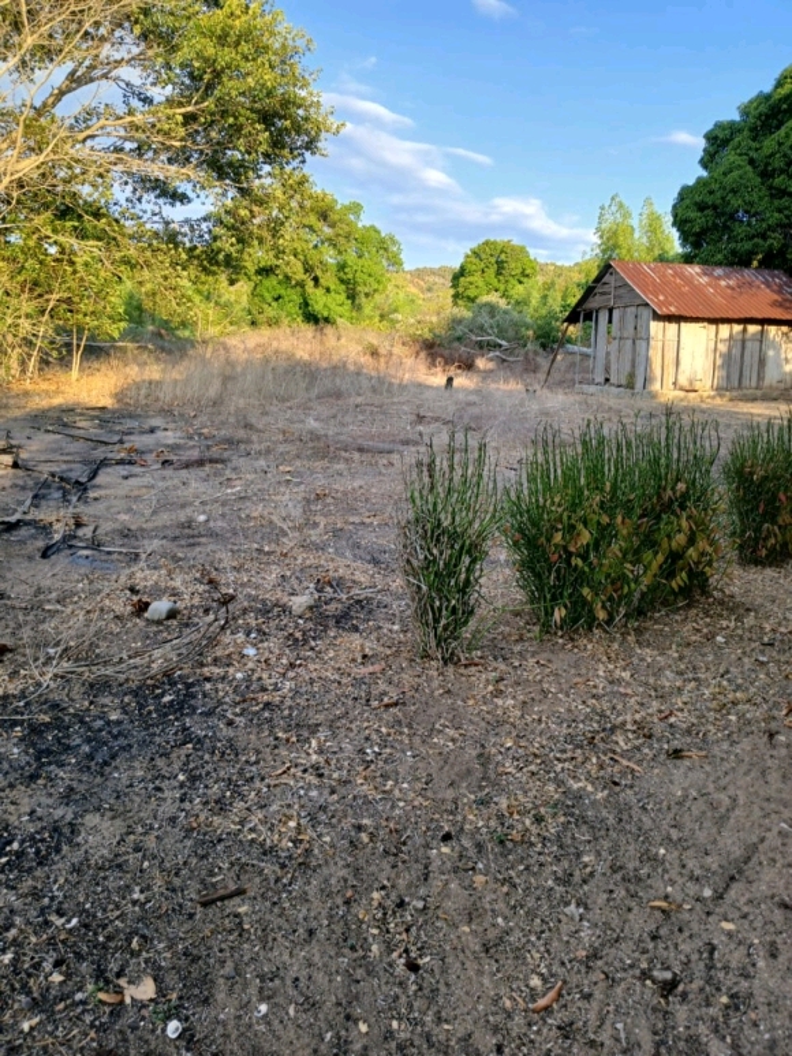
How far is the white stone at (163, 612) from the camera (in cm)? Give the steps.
Opposite edges: (145, 613), (178, 609)
Actual span ~ 17.9 cm
Span in pixels = sqrt((178 - 145)**2 + (613 - 609)**2) = 33 px
Focal length ~ 760 px
Distance from the camera = focal length * actual span / span in pixels = 760 * 17.9 / 33 = 412.2 cm
